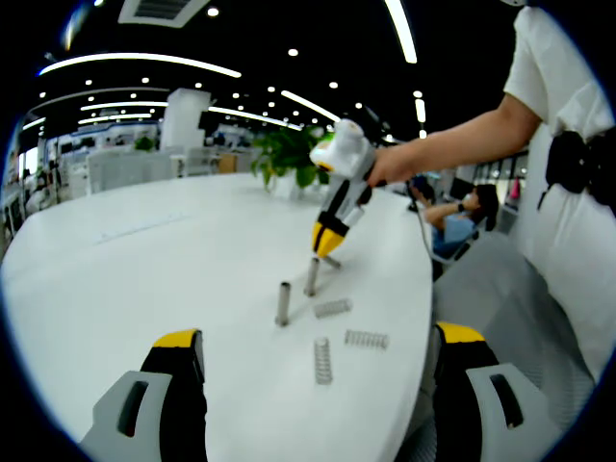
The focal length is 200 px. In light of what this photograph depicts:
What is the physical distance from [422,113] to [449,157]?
16.748 feet

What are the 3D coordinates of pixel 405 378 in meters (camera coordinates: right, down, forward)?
(0.099, 0.155, 0.166)

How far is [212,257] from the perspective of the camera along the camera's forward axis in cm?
32.3

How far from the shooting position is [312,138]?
68.9 cm

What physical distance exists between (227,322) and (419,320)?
0.27 metres

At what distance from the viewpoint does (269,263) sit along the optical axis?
1.134ft

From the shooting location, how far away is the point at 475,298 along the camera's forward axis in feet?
0.75

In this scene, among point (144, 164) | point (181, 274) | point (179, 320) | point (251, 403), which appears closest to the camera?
point (251, 403)

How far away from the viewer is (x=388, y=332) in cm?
23.5

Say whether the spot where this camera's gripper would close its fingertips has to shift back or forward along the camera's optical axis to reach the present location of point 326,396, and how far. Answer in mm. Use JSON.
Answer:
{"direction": "forward", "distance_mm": 30}

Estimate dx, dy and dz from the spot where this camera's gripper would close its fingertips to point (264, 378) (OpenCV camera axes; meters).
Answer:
(-0.050, 0.075, 0.037)

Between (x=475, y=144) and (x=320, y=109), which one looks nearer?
(x=475, y=144)

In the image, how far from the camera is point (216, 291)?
0.821ft

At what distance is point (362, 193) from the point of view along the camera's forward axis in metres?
0.29

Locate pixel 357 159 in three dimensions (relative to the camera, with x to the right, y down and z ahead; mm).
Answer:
(59, -105, 262)

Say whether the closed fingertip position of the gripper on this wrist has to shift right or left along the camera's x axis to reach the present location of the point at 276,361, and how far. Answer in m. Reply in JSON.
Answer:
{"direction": "left", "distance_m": 0.041}

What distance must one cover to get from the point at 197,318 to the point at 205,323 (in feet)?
0.04

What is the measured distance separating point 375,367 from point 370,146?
0.28 meters

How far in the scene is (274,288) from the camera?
28.6 centimetres

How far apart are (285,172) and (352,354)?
683 millimetres

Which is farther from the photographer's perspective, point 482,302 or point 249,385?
point 482,302

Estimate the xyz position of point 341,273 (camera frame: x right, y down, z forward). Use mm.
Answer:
(47, 67, 356)

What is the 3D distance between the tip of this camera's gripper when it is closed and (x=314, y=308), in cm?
15.0

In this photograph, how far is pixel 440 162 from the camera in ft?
0.81

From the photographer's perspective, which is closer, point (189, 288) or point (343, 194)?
point (189, 288)

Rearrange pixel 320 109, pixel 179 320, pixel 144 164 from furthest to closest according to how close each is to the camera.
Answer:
1. pixel 320 109
2. pixel 144 164
3. pixel 179 320

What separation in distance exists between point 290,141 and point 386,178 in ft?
1.70
